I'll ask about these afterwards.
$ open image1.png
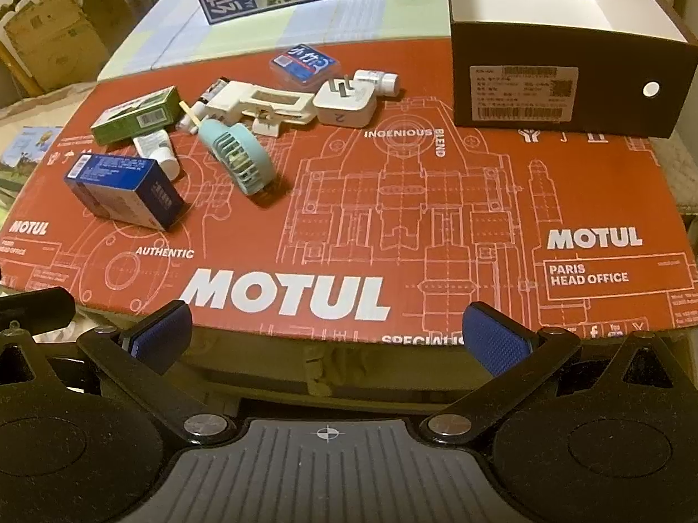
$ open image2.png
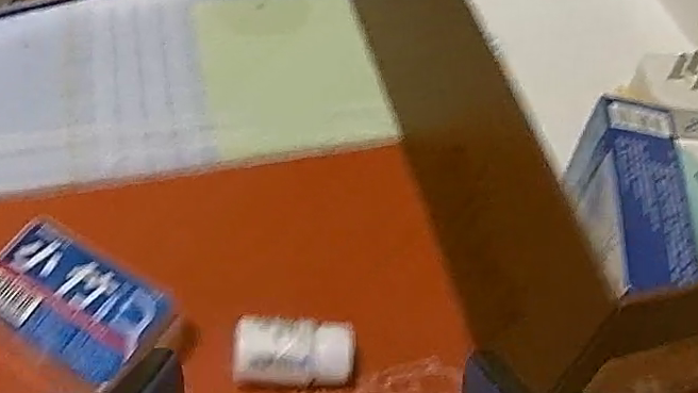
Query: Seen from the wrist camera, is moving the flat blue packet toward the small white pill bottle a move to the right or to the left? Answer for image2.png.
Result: right
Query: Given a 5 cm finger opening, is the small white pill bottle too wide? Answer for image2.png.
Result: Nope.
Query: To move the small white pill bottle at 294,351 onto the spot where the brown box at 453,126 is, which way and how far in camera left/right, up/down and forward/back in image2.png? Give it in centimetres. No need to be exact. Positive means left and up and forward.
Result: [-7, 9, 4]
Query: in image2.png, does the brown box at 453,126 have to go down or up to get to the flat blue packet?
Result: down
